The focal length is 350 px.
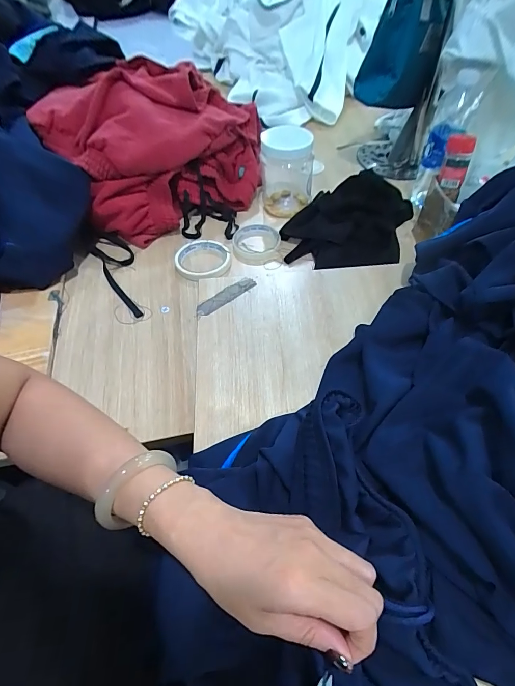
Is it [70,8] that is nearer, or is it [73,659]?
[73,659]

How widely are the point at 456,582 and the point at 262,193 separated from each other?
74.3 cm

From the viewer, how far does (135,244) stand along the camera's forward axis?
689 millimetres

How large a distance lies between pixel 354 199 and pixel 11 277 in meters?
0.585

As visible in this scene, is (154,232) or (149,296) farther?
(154,232)

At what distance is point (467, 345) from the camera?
0.354 meters

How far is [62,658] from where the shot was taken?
0.832 ft

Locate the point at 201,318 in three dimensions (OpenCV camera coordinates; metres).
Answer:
(-0.075, -0.026, 0.515)

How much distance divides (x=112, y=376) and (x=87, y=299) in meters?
0.169

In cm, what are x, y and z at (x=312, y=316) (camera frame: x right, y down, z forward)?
(8.1, -3.1, 50.1)

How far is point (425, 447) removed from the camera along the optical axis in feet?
1.024

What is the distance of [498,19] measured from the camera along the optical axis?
0.549 meters

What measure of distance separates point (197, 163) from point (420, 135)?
463mm

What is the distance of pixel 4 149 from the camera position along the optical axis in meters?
0.617

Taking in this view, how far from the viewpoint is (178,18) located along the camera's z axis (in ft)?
4.694

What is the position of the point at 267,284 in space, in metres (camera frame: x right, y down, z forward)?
(0.020, -0.082, 0.555)

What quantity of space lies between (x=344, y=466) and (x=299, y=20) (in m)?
1.235

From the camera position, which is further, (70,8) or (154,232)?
(70,8)

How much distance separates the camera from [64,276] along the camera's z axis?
0.633 m

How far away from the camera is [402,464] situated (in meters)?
0.311

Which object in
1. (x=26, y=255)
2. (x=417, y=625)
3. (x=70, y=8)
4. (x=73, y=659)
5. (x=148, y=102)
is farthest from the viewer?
(x=70, y=8)

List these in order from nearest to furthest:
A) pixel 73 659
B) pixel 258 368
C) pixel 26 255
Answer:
pixel 73 659, pixel 258 368, pixel 26 255

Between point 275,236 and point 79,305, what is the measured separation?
0.355 metres
